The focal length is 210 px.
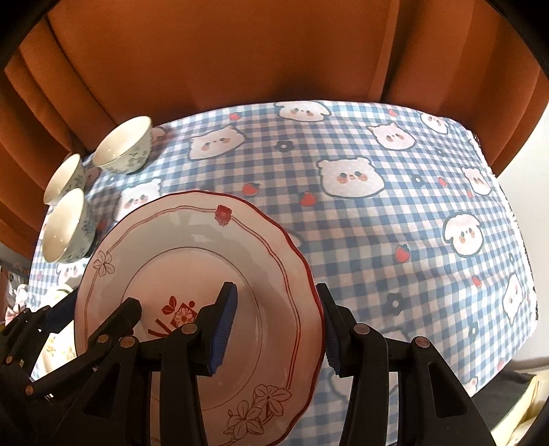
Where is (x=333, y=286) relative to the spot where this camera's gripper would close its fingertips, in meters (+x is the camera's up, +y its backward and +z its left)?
(-0.021, -0.096, -0.066)

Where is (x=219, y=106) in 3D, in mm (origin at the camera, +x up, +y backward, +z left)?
(273, -380, 114)

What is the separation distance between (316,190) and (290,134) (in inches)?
5.10

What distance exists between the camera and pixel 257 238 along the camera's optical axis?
122 millimetres

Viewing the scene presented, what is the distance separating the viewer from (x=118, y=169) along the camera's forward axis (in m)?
0.27

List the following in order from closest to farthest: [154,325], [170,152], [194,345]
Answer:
[194,345] → [154,325] → [170,152]

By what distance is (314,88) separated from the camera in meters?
0.36

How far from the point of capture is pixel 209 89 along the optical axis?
1.100 feet

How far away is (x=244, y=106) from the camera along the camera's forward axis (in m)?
0.37

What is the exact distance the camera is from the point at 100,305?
11.8 centimetres

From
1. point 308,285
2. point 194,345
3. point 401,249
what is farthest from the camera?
point 401,249

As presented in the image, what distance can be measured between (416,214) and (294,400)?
295mm

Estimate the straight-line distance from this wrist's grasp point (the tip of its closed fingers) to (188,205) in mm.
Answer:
83

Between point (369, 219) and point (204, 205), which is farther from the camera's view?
point (369, 219)

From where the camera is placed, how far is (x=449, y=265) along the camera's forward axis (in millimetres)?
223

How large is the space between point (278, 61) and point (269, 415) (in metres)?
0.47

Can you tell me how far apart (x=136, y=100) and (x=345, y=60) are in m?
0.43

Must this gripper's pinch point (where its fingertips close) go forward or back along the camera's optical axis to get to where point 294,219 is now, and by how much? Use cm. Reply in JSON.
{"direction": "forward", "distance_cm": 13.4}

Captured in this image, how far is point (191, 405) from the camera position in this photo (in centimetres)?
4.1

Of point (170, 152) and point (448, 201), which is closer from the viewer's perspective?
point (448, 201)

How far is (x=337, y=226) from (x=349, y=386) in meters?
0.19

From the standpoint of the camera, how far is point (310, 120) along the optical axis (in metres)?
0.36

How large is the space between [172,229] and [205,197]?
0.04 metres

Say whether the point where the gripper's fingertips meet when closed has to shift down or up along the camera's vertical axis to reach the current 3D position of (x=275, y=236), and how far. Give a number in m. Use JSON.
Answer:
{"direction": "up", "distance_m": 0.036}

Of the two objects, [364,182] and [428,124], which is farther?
[428,124]

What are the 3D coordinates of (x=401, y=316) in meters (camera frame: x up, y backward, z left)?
(-0.096, -0.203, -0.153)

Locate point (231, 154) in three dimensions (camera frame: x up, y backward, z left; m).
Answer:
(0.131, -0.321, 0.068)
